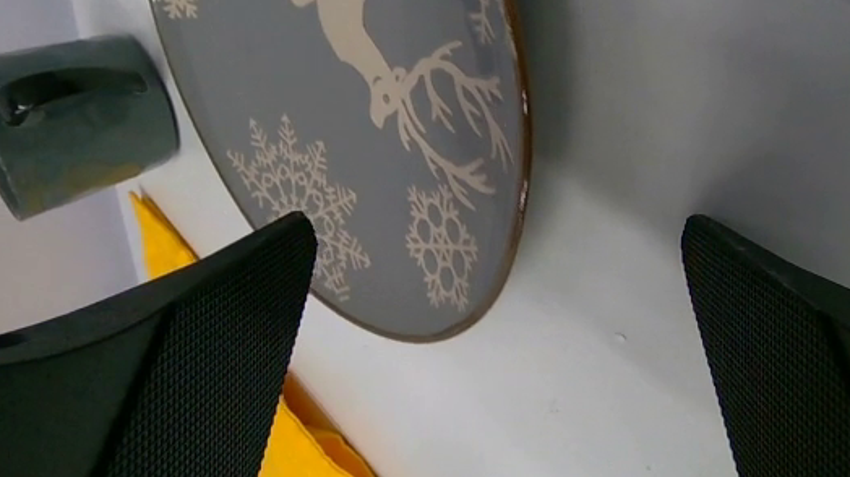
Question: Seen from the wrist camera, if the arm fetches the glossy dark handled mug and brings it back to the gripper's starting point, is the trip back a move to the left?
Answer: no

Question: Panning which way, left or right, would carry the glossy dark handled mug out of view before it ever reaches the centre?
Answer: right

